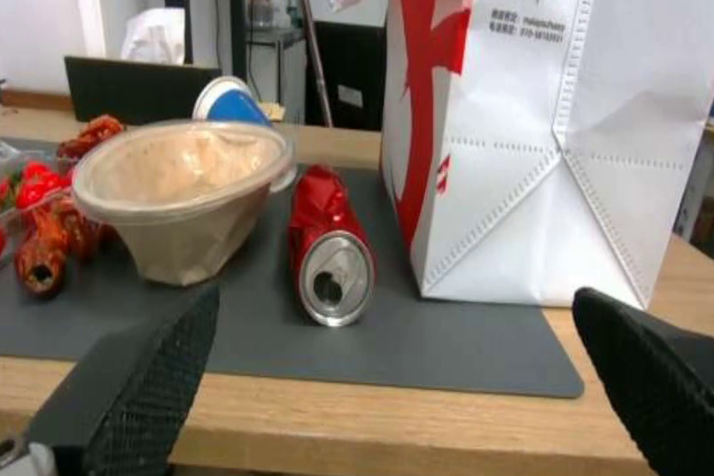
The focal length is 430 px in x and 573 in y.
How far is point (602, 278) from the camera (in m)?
0.356
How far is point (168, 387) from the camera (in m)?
0.093
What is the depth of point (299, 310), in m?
0.330
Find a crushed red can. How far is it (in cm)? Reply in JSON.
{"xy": [330, 257], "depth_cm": 30.4}
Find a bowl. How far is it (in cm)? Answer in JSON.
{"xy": [171, 215], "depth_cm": 27.5}
